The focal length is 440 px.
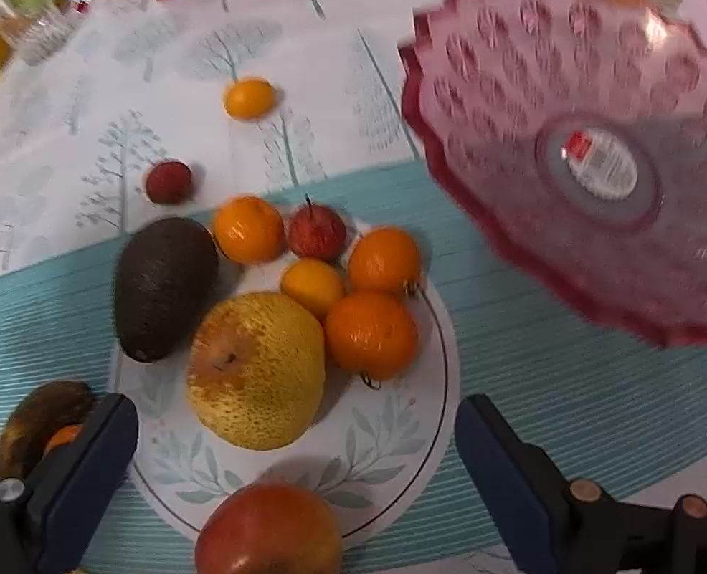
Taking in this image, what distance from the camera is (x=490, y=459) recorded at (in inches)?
3.94

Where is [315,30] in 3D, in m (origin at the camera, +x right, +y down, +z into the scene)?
(-0.026, -0.219, 0.328)

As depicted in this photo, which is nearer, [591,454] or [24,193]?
[591,454]

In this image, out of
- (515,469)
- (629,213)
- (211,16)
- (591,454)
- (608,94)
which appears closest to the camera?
(515,469)

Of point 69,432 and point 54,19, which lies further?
point 54,19

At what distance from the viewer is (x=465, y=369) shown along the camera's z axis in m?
0.220

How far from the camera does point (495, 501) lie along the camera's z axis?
9.5 centimetres

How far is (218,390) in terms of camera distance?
16.7 cm

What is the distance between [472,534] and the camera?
18.9cm

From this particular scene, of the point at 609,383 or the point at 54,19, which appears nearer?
the point at 609,383

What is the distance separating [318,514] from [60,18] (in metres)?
0.594

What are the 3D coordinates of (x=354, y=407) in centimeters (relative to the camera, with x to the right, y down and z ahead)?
(0.1, 6.2, 21.9)

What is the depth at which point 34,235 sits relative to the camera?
0.285m

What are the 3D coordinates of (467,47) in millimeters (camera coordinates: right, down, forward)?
(77, -151, 244)

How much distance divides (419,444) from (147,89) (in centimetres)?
35.3

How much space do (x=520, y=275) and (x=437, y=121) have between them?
0.314 ft

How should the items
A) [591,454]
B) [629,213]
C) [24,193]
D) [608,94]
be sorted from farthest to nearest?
[24,193]
[608,94]
[629,213]
[591,454]

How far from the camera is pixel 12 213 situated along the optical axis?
11.74 inches

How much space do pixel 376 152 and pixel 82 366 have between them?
0.780 ft

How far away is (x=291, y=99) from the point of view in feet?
0.982

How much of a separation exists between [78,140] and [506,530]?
0.407 m

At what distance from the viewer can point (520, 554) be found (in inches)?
3.11

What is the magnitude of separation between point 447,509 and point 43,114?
1.605 feet
